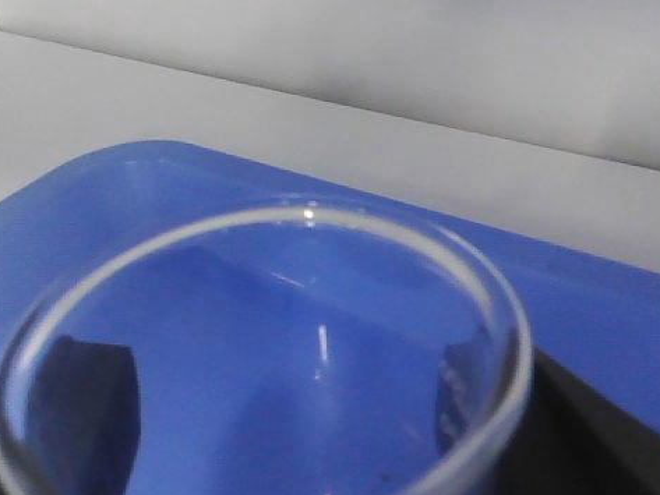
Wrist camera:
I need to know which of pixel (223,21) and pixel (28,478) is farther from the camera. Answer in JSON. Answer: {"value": "pixel (223,21)"}
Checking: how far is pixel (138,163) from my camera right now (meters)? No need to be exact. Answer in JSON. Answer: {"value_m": 0.25}
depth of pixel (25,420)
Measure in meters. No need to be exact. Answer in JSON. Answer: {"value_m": 0.09}
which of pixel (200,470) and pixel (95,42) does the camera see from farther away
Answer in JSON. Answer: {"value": "pixel (95,42)"}
